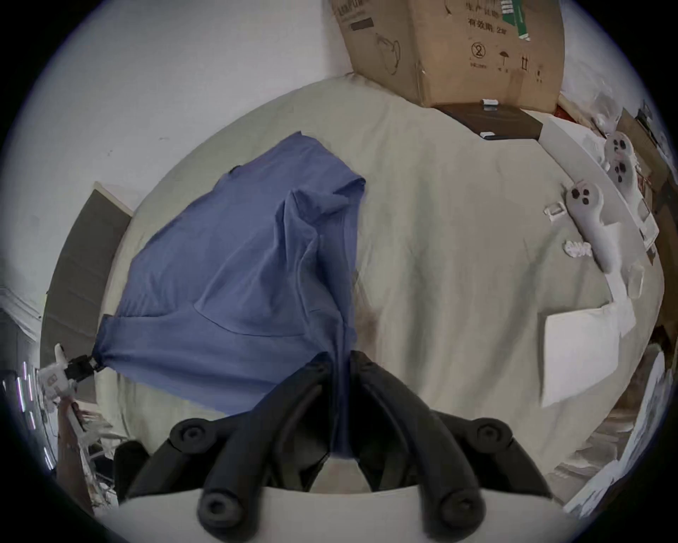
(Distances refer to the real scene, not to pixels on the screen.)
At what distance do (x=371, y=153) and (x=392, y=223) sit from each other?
135 millimetres

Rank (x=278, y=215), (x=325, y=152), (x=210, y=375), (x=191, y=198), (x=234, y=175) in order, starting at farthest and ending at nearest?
1. (x=191, y=198)
2. (x=234, y=175)
3. (x=325, y=152)
4. (x=278, y=215)
5. (x=210, y=375)

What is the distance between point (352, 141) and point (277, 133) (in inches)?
9.14

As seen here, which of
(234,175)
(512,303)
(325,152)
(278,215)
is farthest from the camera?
(234,175)

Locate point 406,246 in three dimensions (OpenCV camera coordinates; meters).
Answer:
(0.064, -0.024, 0.182)

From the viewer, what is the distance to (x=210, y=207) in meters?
0.318

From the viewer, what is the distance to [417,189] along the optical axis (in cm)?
20.7

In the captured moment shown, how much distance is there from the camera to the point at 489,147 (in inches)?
8.17

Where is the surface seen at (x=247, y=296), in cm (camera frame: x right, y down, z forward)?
(-9.7, 2.6, 19.7)

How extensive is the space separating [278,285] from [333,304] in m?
0.062

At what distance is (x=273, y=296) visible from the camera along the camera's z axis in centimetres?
19.5

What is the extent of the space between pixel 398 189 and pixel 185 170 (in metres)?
0.795

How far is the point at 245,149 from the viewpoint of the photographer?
1.310ft

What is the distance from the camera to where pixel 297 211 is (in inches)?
9.13

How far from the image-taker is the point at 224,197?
31.5cm

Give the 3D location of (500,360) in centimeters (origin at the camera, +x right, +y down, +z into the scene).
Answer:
(13.2, 7.2, 11.9)

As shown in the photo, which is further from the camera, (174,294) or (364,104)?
(364,104)

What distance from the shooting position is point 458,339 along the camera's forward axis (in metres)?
0.137

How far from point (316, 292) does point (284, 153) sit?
0.278 metres

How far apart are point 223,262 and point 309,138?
0.875 ft

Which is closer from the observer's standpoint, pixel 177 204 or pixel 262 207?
pixel 262 207

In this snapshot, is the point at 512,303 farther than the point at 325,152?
No

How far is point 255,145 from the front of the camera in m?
0.390
